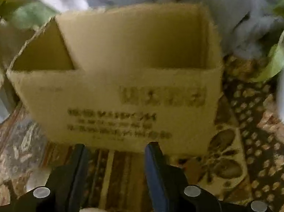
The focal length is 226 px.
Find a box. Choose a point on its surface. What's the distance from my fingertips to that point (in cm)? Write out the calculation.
Where the fingertips would meet: at (117, 153), depth ≈ 12.9 cm
Box: at (123, 96), depth ≈ 22.0 cm
Ahead = object depth − fingertip depth = 22.0 − 12.9 = 9.1 cm
Right of the fingertips ≈ 0.7 cm
Down from the fingertips ≈ -3.1 cm
Straight-line distance = √(ahead² + right² + down²) = √(9.1² + 0.7² + (-3.1)²) = 9.6 cm
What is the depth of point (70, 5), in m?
0.408
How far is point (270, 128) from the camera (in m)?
0.276
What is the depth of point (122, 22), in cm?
32.1
